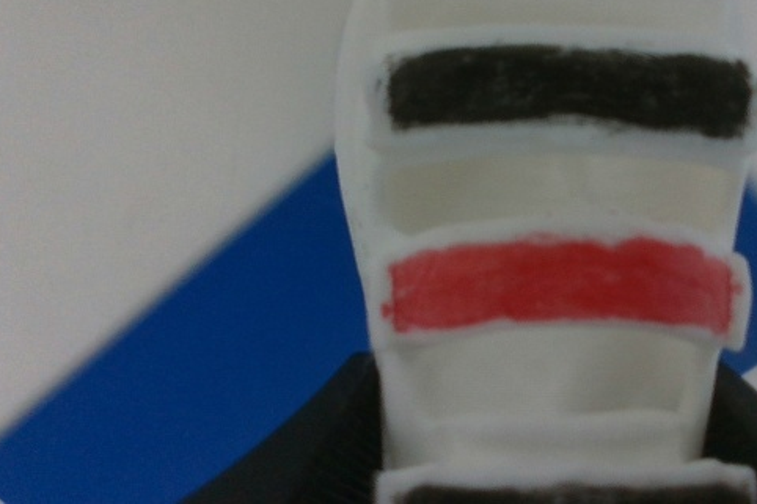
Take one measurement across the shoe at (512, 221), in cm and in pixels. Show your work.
Physical size: about 8.5 cm
Edges: (349, 221), (737, 221)
Apparent size = 737 - 349 = 388 px
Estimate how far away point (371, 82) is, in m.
0.09
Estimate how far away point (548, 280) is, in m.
0.08
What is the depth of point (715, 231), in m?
0.15
